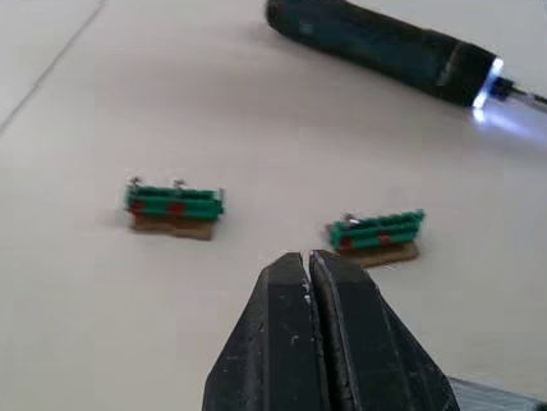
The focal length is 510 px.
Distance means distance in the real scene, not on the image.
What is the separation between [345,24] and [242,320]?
0.327m

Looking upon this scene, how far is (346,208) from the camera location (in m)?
0.279

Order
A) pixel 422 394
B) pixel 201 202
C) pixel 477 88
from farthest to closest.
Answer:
pixel 477 88
pixel 201 202
pixel 422 394

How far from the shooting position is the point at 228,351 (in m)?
0.070

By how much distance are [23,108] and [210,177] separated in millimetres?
134

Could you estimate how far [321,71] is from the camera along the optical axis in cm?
38.3

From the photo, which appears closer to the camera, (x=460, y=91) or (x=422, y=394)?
(x=422, y=394)

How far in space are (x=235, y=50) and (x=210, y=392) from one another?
1.176ft

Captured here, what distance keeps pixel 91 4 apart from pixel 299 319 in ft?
1.420

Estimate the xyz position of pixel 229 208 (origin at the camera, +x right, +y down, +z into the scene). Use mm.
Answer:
(-24, 2, 271)

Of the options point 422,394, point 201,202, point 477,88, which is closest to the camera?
point 422,394

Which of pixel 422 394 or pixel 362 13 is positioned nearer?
pixel 422 394

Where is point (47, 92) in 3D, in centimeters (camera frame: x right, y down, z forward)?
(-14.9, -7.4, 33.0)

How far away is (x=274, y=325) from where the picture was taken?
0.070 m

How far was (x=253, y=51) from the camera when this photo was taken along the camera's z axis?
1.290 ft

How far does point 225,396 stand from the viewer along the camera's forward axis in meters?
0.063

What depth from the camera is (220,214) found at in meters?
0.266

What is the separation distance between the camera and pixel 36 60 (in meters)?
0.356

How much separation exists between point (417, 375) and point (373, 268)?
0.610 feet

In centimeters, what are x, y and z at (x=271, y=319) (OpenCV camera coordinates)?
(0.0, 1.6, 7.1)

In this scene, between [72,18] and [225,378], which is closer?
[225,378]

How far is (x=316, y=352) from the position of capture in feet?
0.218
